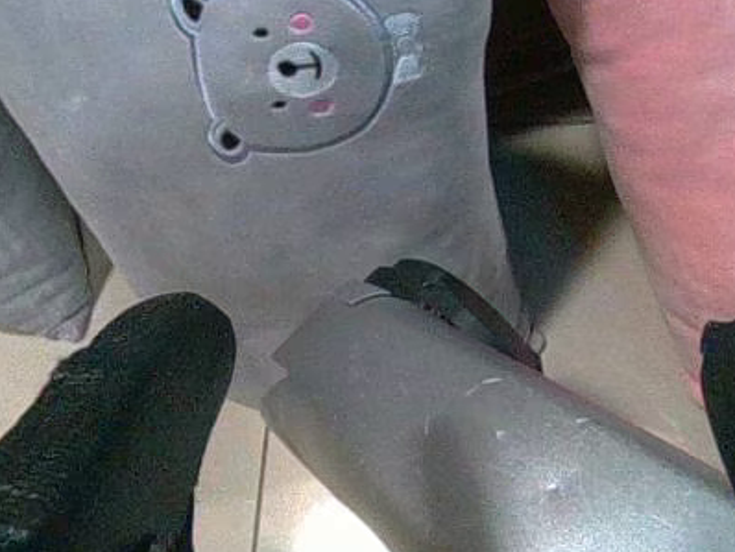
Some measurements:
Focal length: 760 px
- Guess how far the surface at (309, 135) is from the lens. Answer in millimetres. Digits only.
= 308
- I want to know how far the surface at (414, 431) is from the camera. Answer in millimetres. Digits only.
= 201
- How far is the surface at (682, 324) located from the surface at (414, 431)? Answer in millimetres. Digits only.
= 363
- What depth would a depth sensor at the camera report for the surface at (458, 108)? Answer in millimetres. Digits only.
= 320
- Estimate how far from the lens the surface at (458, 106) is. Answer in millimetres. Digits only.
= 319
